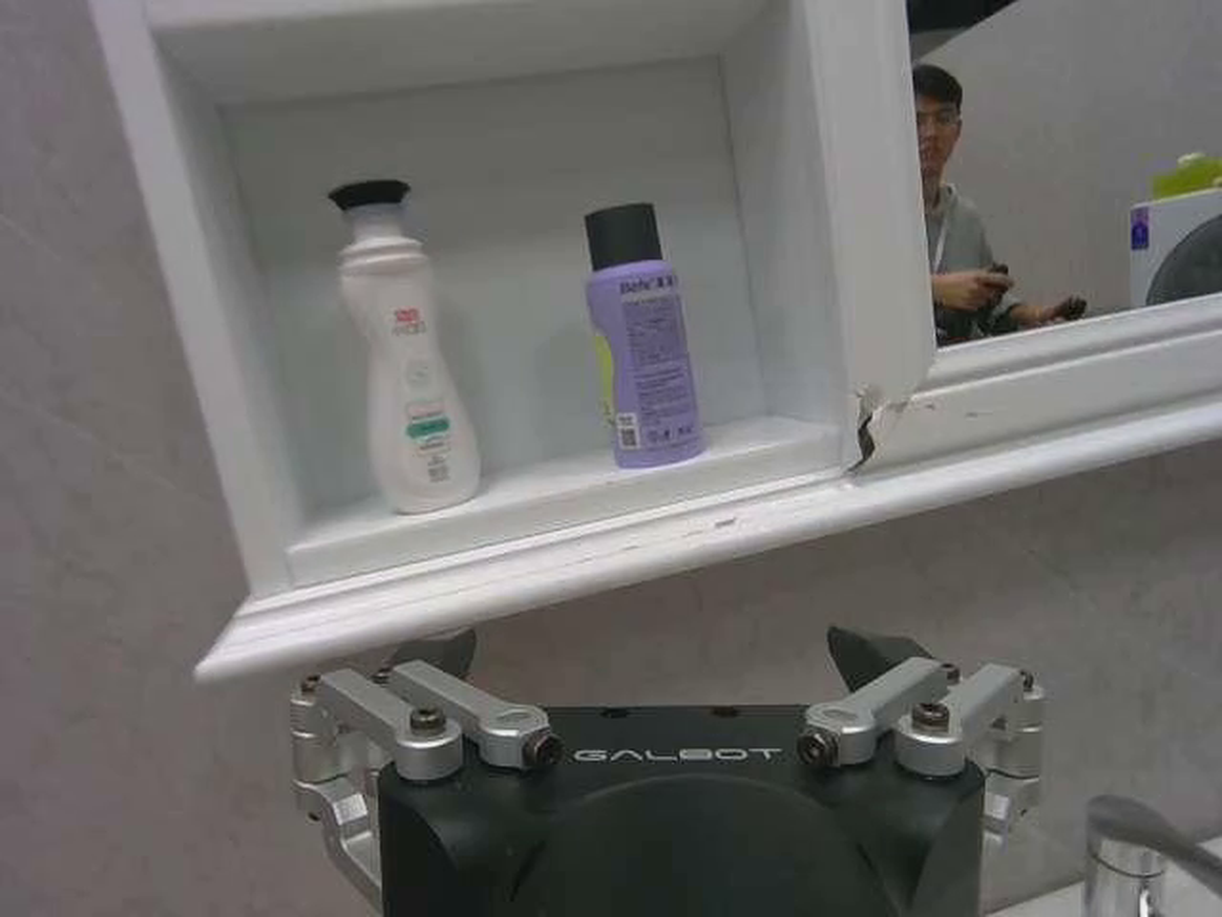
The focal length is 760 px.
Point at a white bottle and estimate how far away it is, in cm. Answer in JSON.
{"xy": [422, 438], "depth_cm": 33.7}
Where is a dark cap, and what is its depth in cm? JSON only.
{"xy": [621, 234], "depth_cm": 34.0}
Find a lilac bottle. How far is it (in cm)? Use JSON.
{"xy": [652, 411], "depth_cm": 35.0}
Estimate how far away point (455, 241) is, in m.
0.397
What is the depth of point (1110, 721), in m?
0.552
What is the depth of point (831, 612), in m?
0.480
